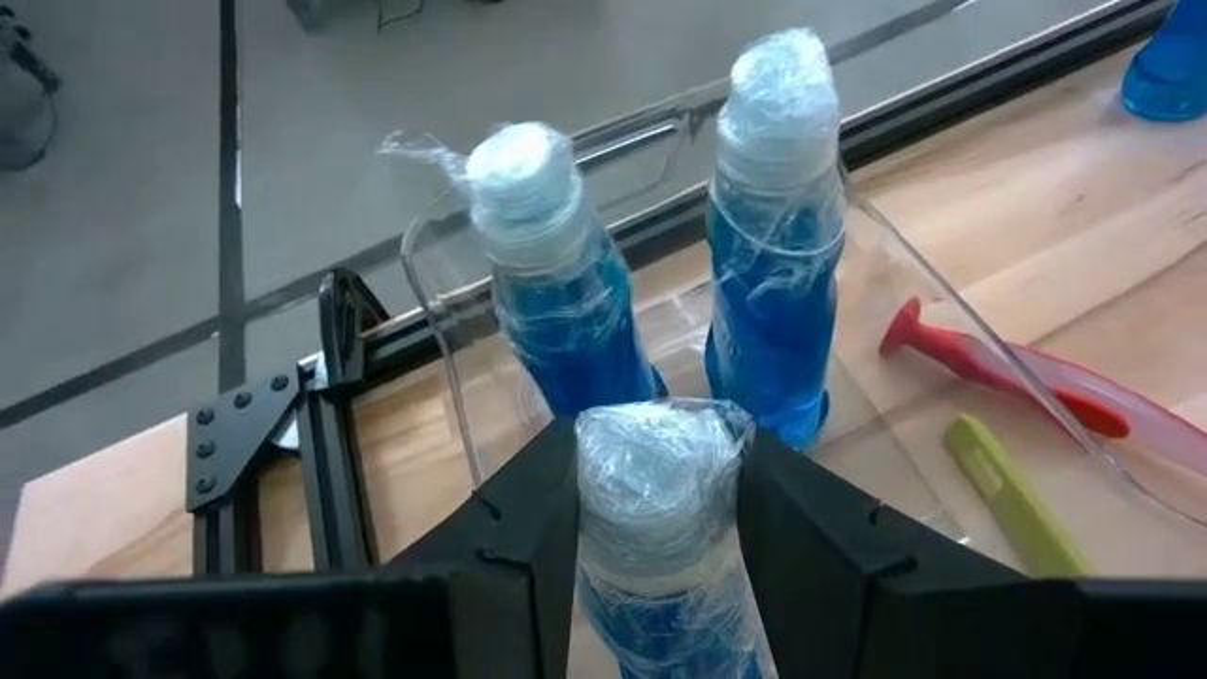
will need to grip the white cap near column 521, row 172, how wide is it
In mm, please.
28mm
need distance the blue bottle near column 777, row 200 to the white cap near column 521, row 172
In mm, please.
65mm
